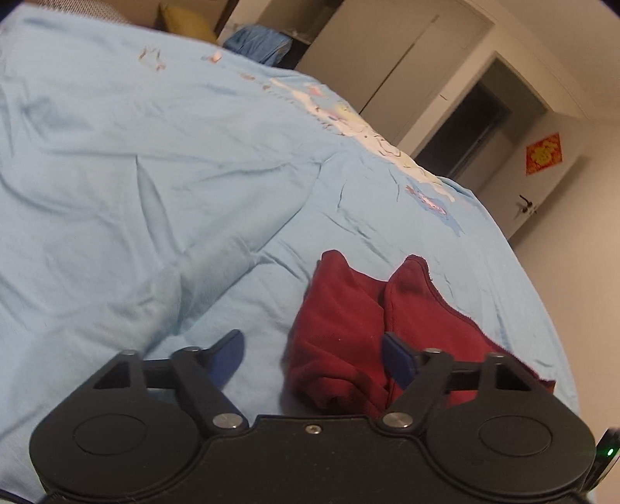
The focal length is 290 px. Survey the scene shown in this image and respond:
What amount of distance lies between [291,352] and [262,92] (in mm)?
810

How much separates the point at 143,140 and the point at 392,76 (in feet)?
9.311

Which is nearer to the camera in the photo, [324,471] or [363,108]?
[324,471]

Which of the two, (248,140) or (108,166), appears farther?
(248,140)

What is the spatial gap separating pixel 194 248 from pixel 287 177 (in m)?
0.217

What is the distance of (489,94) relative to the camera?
3.056m

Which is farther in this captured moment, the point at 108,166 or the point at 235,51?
the point at 235,51

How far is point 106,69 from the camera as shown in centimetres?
26.8

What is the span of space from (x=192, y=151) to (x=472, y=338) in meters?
0.387

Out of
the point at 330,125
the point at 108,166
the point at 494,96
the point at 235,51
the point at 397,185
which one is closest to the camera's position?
the point at 108,166

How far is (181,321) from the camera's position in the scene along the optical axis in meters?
0.138

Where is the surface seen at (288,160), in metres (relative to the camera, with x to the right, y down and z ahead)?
(-0.039, -0.148, 0.378)

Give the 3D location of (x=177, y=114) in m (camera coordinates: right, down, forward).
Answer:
(-0.184, -0.203, 0.315)

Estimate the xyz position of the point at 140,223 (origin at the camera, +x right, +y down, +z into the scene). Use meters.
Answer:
(-0.114, -0.029, 0.163)

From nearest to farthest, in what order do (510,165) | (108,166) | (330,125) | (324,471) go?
1. (324,471)
2. (108,166)
3. (330,125)
4. (510,165)

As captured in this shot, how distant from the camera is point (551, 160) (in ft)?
5.812

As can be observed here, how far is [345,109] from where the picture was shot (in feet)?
4.621

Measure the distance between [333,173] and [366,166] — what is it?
0.289m

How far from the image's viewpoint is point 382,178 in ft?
2.257

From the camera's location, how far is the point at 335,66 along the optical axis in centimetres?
235.2

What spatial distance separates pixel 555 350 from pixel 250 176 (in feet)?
2.894

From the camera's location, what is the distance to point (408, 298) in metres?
0.297

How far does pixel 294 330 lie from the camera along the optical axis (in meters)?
0.189
